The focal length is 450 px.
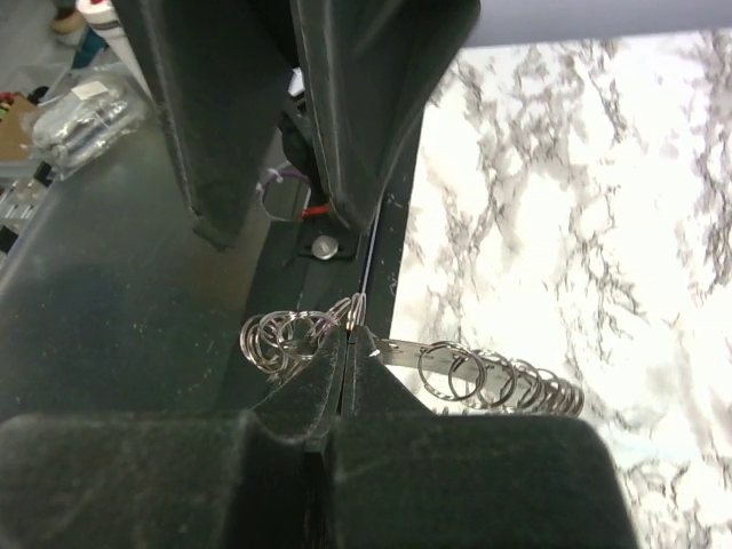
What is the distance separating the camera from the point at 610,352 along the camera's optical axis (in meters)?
0.390

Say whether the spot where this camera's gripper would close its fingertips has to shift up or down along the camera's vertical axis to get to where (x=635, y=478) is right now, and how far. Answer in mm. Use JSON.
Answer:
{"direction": "down", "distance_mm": 136}

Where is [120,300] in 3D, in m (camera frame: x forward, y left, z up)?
(0.530, 0.295, -0.028)

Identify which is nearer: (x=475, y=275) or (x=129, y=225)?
(x=475, y=275)

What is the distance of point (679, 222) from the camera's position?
0.436 m

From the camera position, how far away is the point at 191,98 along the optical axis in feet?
0.372

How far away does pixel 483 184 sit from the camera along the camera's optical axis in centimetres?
50.6

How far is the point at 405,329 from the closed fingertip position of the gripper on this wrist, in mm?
296

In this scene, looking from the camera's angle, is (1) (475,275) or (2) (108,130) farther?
(2) (108,130)

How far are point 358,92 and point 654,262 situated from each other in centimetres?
42.6

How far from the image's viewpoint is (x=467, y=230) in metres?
0.481

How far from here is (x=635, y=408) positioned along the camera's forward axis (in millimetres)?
365

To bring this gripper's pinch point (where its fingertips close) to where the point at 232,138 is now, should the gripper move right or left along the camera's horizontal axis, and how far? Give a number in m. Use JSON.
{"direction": "left", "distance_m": 0.032}

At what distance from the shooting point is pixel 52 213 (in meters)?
0.634

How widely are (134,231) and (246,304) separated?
21.4 centimetres

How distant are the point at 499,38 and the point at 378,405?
677 millimetres

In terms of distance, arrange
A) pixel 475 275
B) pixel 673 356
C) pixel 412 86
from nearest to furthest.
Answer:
pixel 412 86, pixel 673 356, pixel 475 275

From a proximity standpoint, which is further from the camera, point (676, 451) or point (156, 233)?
point (156, 233)

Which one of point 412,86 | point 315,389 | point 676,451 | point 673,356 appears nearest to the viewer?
point 315,389

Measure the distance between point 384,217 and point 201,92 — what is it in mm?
403

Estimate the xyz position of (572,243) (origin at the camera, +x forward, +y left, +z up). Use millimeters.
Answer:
(449, -204, 34)

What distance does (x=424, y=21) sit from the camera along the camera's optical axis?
0.406ft

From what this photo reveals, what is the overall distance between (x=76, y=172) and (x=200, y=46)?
67.7 centimetres

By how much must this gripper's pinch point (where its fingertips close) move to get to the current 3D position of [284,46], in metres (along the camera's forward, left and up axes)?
(0.001, 0.023, 0.097)

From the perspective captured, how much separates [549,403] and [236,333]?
1.021ft

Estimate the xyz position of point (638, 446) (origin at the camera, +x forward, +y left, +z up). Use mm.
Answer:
(352, -214, -134)

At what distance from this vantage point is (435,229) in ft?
1.608
